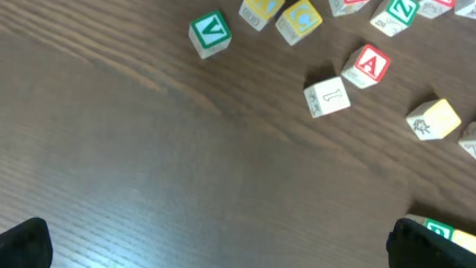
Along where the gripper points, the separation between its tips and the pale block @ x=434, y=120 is 9.3 inches.
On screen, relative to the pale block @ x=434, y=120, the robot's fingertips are lower.
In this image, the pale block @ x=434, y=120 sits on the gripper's right.
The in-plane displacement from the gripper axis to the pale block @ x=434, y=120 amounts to 8.4 inches to the right and 3.4 inches down.
